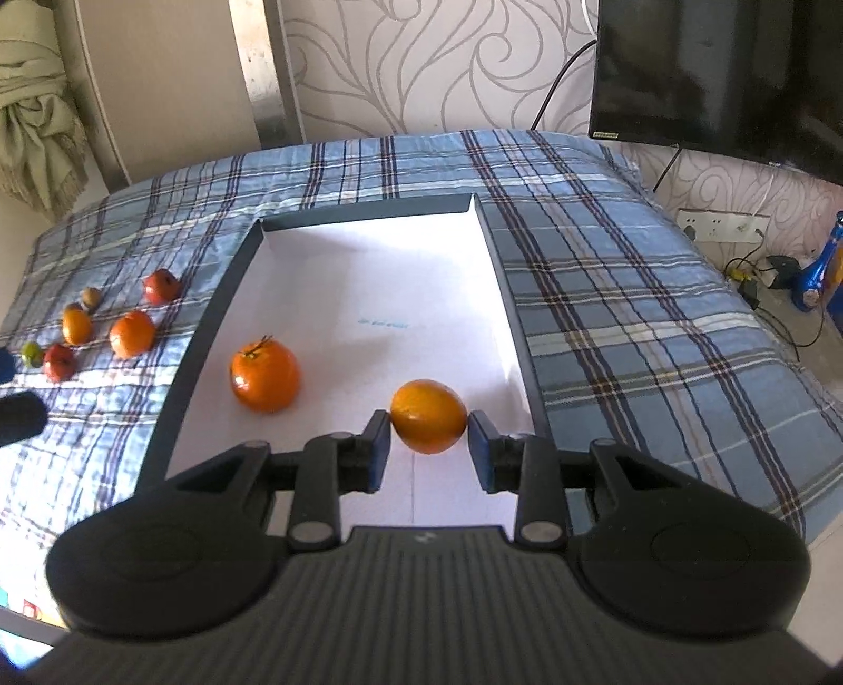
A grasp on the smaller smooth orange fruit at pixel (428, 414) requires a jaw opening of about 2.7 centimetres.
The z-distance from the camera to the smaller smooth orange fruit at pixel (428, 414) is 14.0 centimetres.
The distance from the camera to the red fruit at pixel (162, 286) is 27.3 centimetres.
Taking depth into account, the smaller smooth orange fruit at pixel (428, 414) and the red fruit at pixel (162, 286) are 26.7 centimetres apart.
